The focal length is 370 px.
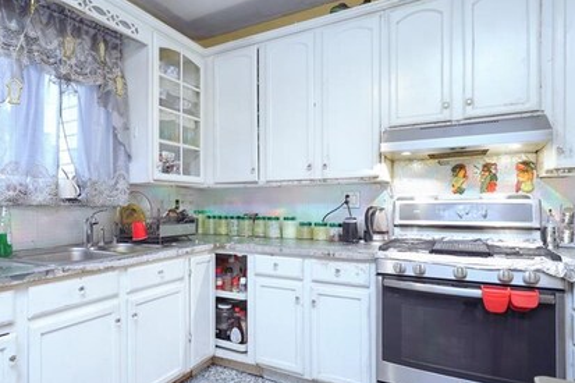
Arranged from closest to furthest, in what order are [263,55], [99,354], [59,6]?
[99,354] → [59,6] → [263,55]

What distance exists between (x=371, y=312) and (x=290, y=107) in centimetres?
151

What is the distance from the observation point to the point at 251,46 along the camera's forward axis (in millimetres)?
2912

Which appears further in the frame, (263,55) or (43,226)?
(263,55)

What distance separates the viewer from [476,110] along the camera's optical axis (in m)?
2.33

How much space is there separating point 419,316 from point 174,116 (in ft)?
6.85

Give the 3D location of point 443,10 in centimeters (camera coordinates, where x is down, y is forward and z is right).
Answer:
(-106, 241, 89)

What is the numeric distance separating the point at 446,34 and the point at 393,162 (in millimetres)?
832

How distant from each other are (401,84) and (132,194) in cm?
205

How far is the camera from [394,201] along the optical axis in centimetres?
272

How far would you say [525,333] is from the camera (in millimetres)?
1894

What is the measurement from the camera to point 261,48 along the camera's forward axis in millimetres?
2883

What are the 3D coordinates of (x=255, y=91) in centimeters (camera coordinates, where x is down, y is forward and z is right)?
(-77, 289, -27)

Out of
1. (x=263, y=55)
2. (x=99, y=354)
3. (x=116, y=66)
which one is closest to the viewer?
(x=99, y=354)

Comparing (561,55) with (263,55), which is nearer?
(561,55)

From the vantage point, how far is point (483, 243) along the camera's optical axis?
2.36 metres

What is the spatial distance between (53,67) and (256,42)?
4.82ft

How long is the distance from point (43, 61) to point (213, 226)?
70.6 inches

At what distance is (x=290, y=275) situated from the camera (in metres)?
2.42

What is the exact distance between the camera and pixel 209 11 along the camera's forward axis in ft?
9.90

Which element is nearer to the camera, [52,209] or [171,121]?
[52,209]

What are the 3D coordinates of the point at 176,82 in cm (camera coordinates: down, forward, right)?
(-82, 277, -86)

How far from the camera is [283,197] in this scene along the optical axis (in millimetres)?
3129
